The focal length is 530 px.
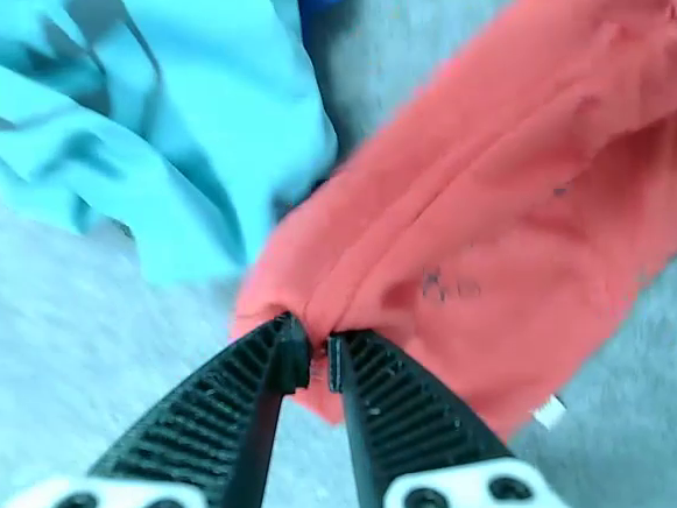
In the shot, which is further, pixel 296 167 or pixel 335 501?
pixel 335 501

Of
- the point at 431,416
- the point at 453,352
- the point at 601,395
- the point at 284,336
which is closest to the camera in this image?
the point at 431,416

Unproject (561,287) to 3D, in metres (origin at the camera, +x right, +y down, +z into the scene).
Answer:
(0.094, 0.014, 0.226)

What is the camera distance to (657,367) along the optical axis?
26.6 cm

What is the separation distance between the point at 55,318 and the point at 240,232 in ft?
0.47

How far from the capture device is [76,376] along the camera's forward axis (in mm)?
306

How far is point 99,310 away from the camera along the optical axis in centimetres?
30.0

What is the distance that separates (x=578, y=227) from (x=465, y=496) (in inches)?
6.83

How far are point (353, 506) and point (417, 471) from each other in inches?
9.09

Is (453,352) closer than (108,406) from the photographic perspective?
Yes

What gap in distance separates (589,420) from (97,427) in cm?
26.8

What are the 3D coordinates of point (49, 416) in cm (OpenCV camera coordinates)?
(-16.8, 9.4, 31.1)

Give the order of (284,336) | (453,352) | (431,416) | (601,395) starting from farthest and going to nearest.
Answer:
(601,395) > (453,352) > (284,336) > (431,416)

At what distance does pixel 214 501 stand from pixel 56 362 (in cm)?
27.5

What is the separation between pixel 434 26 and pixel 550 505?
0.24 meters

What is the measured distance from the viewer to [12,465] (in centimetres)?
31.7

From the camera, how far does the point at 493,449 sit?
85 mm

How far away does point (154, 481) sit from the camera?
7.7cm

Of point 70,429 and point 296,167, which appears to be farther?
point 70,429

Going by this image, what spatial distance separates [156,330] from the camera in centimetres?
29.6

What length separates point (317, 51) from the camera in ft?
0.89

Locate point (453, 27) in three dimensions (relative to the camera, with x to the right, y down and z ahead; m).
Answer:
(0.058, -0.113, 0.263)

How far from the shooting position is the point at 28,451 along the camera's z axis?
0.31 meters
